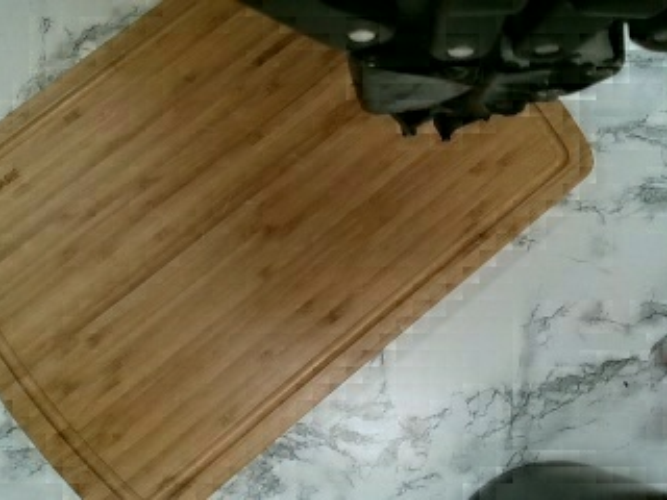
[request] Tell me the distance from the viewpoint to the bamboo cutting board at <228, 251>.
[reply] 43.6 cm
